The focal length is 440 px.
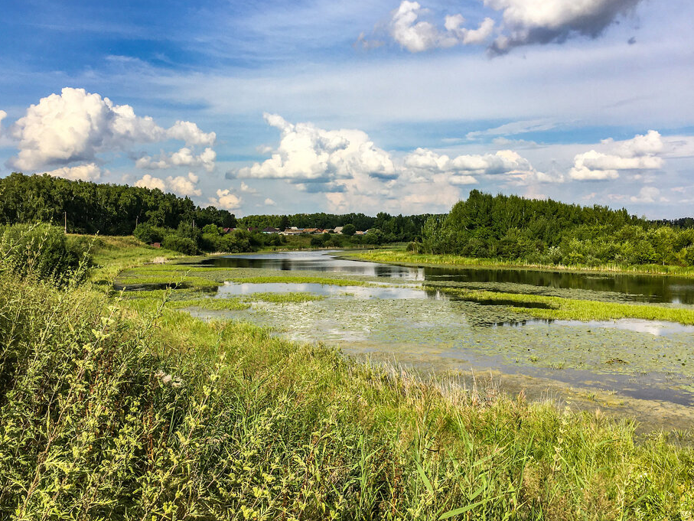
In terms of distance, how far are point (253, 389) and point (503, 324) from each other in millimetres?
17306

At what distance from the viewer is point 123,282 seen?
1337 inches

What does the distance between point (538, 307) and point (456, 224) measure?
163ft

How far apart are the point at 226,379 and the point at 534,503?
395cm

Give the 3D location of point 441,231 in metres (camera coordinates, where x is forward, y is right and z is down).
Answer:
(73.54, 15.53, -4.84)

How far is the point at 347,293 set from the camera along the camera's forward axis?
30917 millimetres

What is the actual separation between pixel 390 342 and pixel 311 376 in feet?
23.8

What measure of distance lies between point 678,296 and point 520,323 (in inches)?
704

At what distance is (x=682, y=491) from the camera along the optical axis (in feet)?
19.4

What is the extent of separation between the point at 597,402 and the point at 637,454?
3.74m

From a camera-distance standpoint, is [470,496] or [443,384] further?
[443,384]

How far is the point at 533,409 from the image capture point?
9.10 meters

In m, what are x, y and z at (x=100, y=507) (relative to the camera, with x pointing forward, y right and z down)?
(2.58, -1.42, 1.43)

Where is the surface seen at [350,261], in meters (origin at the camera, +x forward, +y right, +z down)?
(72.72, 0.58, 0.10)

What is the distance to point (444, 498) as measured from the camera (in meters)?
3.41

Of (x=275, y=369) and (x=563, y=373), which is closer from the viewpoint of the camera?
(x=275, y=369)

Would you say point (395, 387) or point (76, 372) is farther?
point (395, 387)

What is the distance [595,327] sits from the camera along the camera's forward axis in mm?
20281

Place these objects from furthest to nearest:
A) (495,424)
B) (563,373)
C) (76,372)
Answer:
(563,373) > (495,424) > (76,372)

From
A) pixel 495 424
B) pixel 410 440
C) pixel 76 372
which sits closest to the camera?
pixel 76 372

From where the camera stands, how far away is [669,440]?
877 centimetres

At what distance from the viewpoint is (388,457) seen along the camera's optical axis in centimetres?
411

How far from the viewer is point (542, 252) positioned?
200 ft
